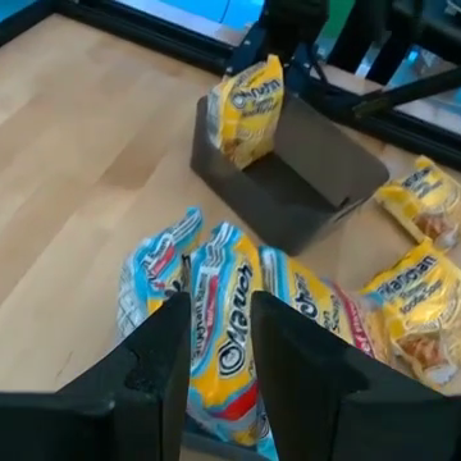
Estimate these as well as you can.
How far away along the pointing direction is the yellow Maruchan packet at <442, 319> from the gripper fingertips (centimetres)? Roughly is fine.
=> 25
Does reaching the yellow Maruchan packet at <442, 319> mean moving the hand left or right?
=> right
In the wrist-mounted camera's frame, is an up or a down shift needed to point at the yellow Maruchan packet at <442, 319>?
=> down
